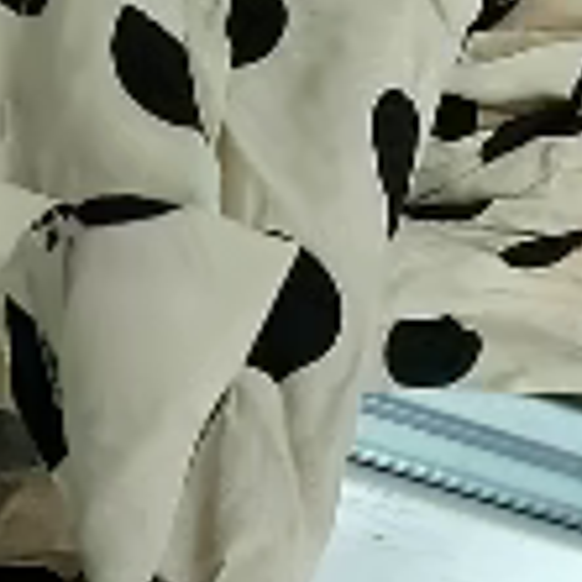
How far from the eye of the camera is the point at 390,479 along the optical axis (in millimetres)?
448

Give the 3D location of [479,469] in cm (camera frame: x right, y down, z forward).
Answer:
(7.0, 6.6, 45.7)

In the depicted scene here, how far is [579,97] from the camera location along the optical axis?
393 mm

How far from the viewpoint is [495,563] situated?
0.469 meters

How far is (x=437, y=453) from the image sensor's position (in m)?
0.451

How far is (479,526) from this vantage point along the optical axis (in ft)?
1.518

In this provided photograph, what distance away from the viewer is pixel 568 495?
1.542 feet

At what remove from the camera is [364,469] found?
44.5cm

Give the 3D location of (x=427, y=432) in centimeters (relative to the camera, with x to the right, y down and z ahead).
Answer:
(4.9, 5.2, 44.7)

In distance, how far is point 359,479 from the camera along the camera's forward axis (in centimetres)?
44.5

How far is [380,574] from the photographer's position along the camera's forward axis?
1.511 ft
